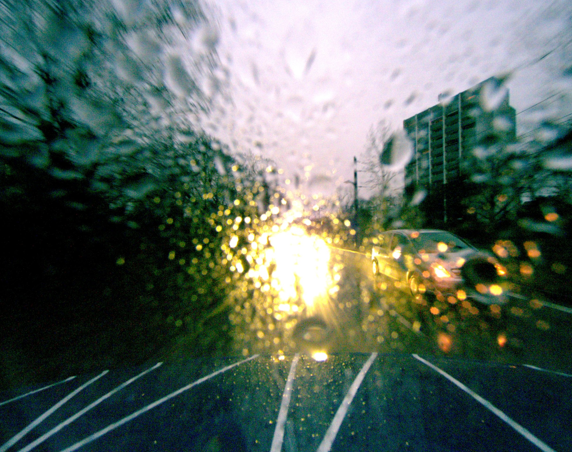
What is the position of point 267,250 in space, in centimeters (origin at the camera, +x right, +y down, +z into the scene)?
(-182, 250, 2369)

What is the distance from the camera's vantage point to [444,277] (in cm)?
497

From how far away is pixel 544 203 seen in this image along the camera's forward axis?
22429 mm

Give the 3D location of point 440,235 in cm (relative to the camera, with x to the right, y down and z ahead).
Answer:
(2647, 162, 3778)

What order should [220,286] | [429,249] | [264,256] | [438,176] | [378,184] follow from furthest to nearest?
[438,176]
[264,256]
[378,184]
[220,286]
[429,249]

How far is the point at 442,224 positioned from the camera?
42265mm

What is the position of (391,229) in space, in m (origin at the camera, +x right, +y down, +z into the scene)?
(27.95, 0.85, 59.00)

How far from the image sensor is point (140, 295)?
567 cm

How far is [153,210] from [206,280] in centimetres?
870

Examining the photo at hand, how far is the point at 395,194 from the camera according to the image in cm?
3553

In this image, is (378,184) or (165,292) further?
(378,184)

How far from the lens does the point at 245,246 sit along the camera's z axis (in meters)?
20.2

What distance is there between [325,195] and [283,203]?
6698 millimetres

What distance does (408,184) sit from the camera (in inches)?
3091

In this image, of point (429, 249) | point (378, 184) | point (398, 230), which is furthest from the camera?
point (398, 230)

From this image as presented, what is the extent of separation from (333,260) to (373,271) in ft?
23.8

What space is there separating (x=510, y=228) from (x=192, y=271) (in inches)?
1447

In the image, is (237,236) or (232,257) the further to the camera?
(237,236)

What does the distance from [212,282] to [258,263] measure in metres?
5.04

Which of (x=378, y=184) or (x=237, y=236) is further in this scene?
(x=237, y=236)

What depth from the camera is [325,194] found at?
34.9 m

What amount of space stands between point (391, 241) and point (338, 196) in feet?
62.0

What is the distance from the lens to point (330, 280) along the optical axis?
8.31 meters
